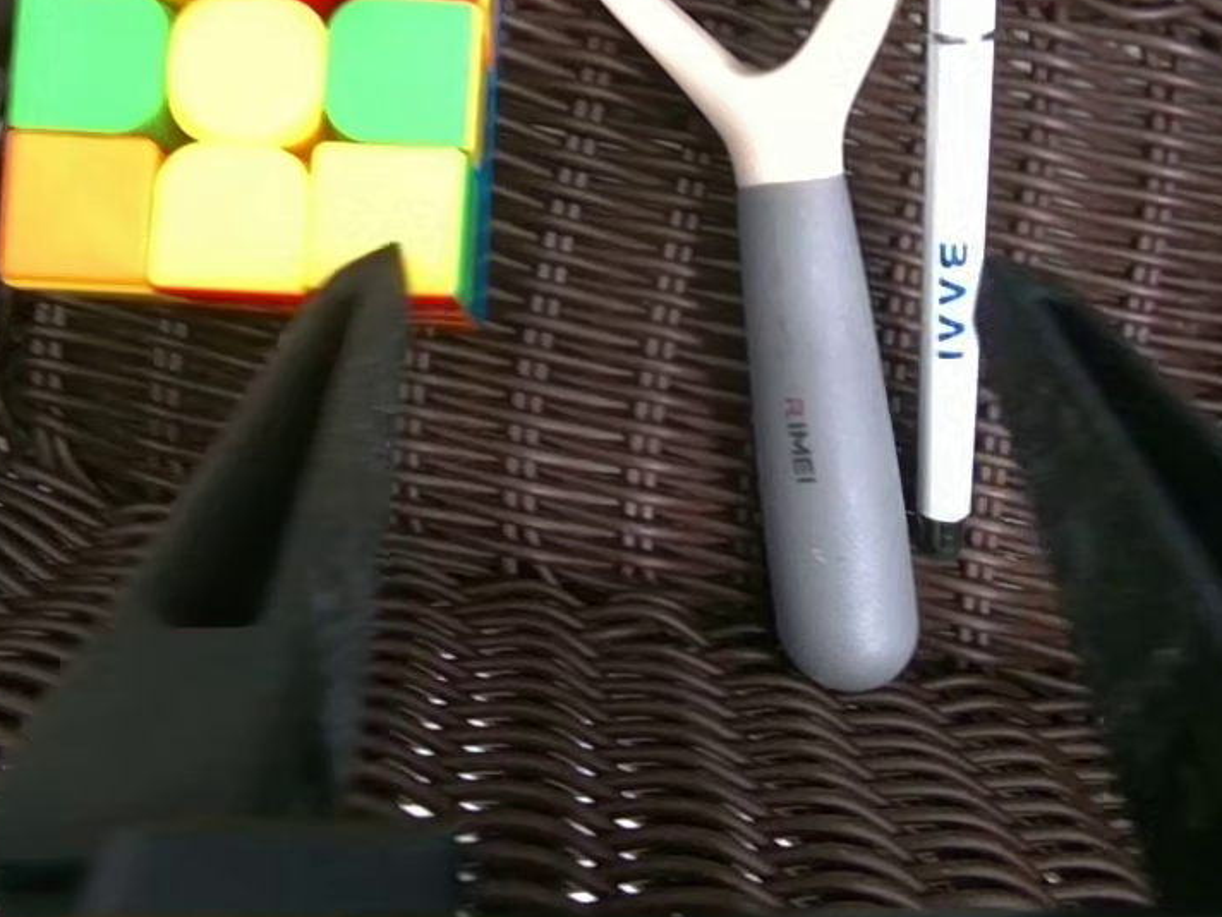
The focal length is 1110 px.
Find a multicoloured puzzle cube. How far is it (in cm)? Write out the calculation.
Position in the image: (244, 69)
Edge pixels: (12, 56), (491, 94)
Size in the image = sqrt((491 - 12)**2 + (94 - 56)**2) = 481 px
Actual size ~ 5.8 cm
Depth = focal length * actual size / size in the image = 1110 * 5.8 / 481 = 13.4 cm
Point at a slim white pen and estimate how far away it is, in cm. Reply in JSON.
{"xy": [958, 131], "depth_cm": 16.6}
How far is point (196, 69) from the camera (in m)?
0.134
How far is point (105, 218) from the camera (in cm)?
13.3
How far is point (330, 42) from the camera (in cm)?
13.6
